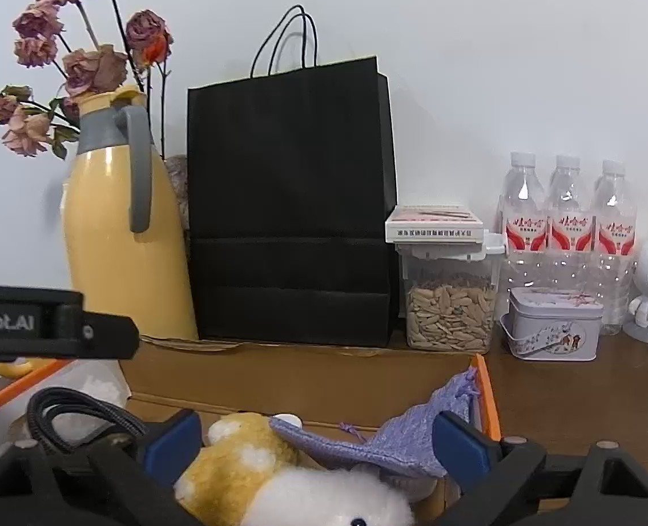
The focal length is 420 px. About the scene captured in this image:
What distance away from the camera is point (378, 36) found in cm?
51.7

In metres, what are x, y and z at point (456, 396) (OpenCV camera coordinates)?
(0.082, 0.081, 0.244)

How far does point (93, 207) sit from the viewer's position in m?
0.384

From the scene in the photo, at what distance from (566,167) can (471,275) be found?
0.677ft

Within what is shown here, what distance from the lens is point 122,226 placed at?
1.273 ft

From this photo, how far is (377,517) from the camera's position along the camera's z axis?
156mm

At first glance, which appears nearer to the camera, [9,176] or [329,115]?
[329,115]

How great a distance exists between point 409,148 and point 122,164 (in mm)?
352

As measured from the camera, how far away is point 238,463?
181 millimetres

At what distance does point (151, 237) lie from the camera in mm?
406

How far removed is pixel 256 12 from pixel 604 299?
62.2 centimetres

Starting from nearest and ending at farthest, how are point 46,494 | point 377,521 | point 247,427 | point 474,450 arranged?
point 46,494
point 474,450
point 377,521
point 247,427

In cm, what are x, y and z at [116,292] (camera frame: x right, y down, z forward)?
(-21.2, 2.6, 39.8)

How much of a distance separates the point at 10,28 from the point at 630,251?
1261mm

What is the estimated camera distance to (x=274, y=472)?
7.11 inches

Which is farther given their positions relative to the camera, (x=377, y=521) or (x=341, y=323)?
(x=341, y=323)

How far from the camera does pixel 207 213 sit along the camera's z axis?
0.519 metres

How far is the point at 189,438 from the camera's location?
0.110 metres

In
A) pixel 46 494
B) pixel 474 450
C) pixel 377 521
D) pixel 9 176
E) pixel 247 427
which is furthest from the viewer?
pixel 9 176

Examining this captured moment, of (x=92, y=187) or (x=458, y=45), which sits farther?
(x=458, y=45)

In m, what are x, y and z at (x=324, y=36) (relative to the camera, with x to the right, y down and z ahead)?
(0.002, -0.320, 0.536)

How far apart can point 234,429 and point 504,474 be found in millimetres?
175

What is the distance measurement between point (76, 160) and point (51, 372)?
0.787ft
